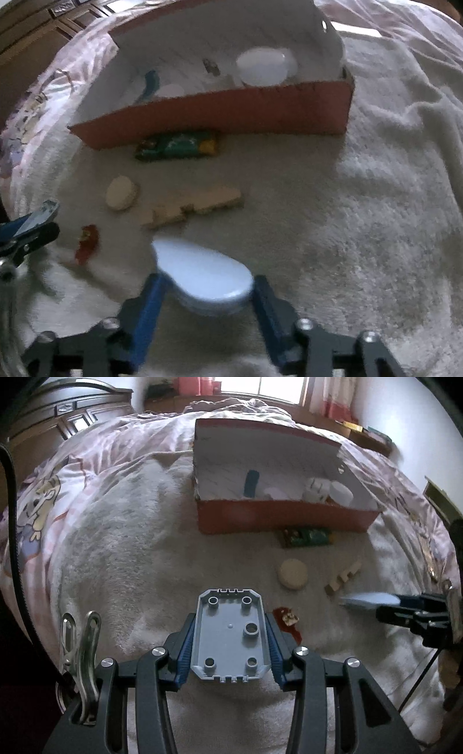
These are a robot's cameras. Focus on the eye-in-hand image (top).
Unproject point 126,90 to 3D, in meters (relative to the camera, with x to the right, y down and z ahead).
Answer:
(-0.148, -0.150, 0.288)

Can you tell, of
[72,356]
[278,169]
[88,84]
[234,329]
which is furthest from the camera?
[88,84]

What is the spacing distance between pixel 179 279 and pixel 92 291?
0.099m

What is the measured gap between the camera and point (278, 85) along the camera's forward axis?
0.138 m

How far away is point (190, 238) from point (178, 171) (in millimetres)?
60

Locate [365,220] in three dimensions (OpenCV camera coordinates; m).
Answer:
(0.089, 0.018, 0.130)

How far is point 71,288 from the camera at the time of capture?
143mm

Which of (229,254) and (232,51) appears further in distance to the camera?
(232,51)

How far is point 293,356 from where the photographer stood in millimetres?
60

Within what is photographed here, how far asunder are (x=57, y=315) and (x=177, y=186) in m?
0.152

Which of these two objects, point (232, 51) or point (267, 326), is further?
point (232, 51)

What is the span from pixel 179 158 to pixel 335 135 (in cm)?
13.1

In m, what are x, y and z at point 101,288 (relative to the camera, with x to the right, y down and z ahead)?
(-0.101, 0.076, 0.145)

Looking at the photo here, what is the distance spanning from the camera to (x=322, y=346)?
0.194ft

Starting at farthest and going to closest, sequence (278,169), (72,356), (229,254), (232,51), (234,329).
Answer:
(232,51)
(278,169)
(229,254)
(234,329)
(72,356)

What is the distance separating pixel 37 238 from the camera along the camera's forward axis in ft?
0.438

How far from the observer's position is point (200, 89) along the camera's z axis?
0.231 m

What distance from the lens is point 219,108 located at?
0.536ft

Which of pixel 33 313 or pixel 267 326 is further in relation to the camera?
pixel 33 313

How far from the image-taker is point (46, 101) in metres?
0.393

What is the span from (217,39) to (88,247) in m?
0.288

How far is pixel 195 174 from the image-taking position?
0.587ft

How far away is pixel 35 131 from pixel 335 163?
546mm
